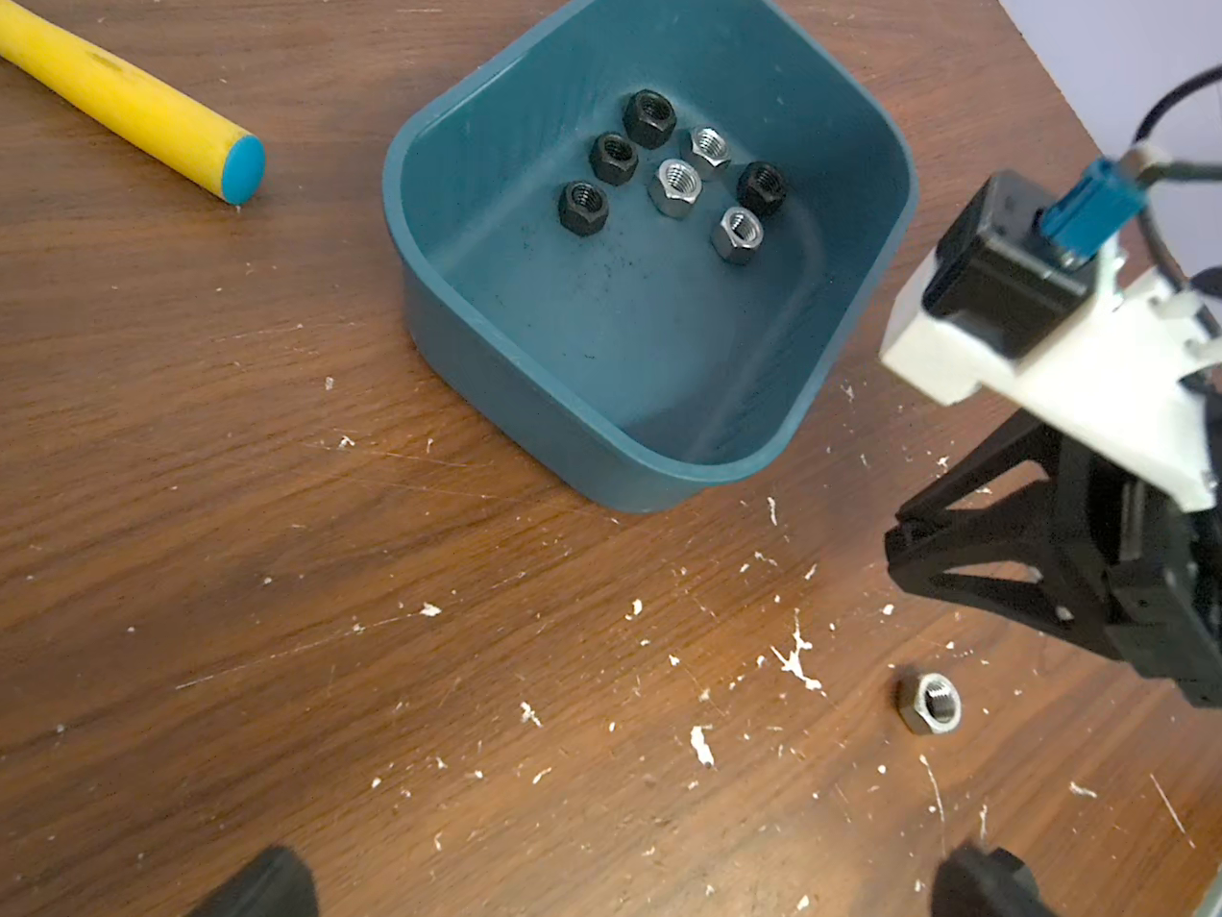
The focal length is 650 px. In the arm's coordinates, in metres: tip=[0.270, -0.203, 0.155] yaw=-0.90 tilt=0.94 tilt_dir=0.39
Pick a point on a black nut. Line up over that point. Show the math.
Black nut: pixel (647, 111)
Going straight down, the gripper lands at: (464, 834)
Error right in the picture ≈ 0.065 m
Error up in the picture ≈ 0.325 m
Picture right, in the arm's axes = (cos(yaw), sin(yaw)) = (cos(-0.90), sin(-0.90)) = (0.622, -0.783)
Picture up, in the arm's axes = (-sin(yaw), cos(yaw)) = (0.783, 0.622)
Move = error right × picture right + error up × picture up = 0.065 × (0.622, -0.783) + 0.325 × (0.783, 0.622) = (0.295, 0.151) m
New position = tip + move = (0.270, -0.203) + (0.295, 0.151) = (0.565, -0.052) m
Length of the move = √(0.295² + 0.151²) = 0.331 m
Lined up before moving (within 0.02 m)? 0.331 ≥ 0.02, so no
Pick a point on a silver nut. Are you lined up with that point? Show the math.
Silver nut: pixel (673, 184)
Going straight down, the gripper lands at: (464, 834)
Error right in the picture ≈ 0.080 m
Error up in the picture ≈ 0.286 m
Picture right, in the arm's axes = (cos(yaw), sin(yaw)) = (cos(-0.90), sin(-0.90)) = (0.622, -0.783)
Picture up, in the arm's axes = (-sin(yaw), cos(yaw)) = (0.783, 0.622)
Move = error right × picture right + error up × picture up = 0.080 × (0.622, -0.783) + 0.286 × (0.783, 0.622) = (0.274, 0.115) m
New position = tip + move = (0.270, -0.203) + (0.274, 0.115) = (0.544, -0.088) m
Length of the move = √(0.274² + 0.115²) = 0.297 m
Lined up (within 0.02 m)? 0.297 ≥ 0.02, so no
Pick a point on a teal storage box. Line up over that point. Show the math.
Teal storage box: pixel (647, 359)
Going straight down, the gripper lands at: (464, 834)
Error right in the picture ≈ 0.066 m
Error up in the picture ≈ 0.183 m
Picture right, in the arm's axes = (cos(yaw), sin(yaw)) = (cos(-0.90), sin(-0.90)) = (0.622, -0.783)
Picture up, in the arm's axes = (-sin(yaw), cos(yaw)) = (0.783, 0.622)
Move = error right × picture right + error up × picture up = 0.066 × (0.622, -0.783) + 0.183 × (0.783, 0.622) = (0.184, 0.062) m
New position = tip + move = (0.270, -0.203) + (0.184, 0.062) = (0.454, -0.141) m
Length of the move = √(0.184² + 0.062²) = 0.194 m
Lined up before moving (within 0.02 m)? 0.194 ≥ 0.02, so no
